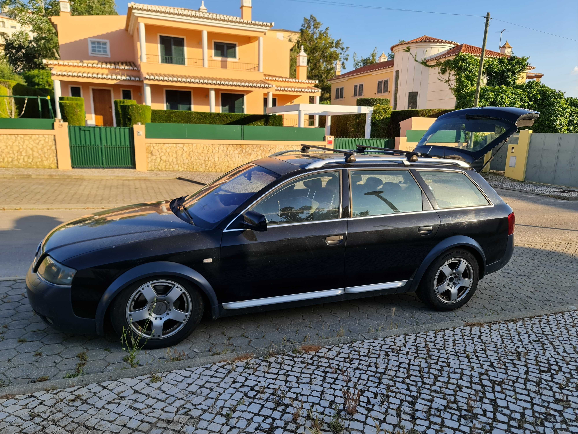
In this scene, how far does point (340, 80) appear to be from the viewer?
144 ft

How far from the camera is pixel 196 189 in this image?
1417 cm

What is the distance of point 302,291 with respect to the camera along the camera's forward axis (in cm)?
423

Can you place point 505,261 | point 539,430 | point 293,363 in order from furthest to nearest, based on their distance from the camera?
point 505,261, point 293,363, point 539,430

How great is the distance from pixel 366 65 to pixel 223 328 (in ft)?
234

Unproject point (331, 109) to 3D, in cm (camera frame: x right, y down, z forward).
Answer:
(243, -610, 2392)

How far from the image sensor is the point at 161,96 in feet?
88.2

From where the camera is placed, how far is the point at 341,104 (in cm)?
4431

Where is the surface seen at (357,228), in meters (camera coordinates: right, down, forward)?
(0.71, 0.12, 4.33)

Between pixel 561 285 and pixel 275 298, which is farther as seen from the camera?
pixel 561 285

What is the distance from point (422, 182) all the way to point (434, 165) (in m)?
0.33

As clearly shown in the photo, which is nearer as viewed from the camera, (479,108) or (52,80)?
(479,108)

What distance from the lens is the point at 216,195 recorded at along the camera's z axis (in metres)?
4.69

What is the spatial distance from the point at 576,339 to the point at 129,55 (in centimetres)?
3092

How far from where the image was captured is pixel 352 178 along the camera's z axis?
176 inches

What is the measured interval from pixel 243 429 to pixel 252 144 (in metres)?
17.1

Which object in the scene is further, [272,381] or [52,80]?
[52,80]

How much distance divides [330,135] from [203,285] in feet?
78.4

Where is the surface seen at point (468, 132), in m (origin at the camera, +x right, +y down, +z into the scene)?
(3.52, -1.65, 8.23)

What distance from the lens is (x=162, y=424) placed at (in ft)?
9.02

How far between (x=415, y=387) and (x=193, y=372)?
68.4 inches

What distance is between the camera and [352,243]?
429 centimetres

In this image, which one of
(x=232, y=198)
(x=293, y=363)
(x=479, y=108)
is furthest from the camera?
(x=479, y=108)
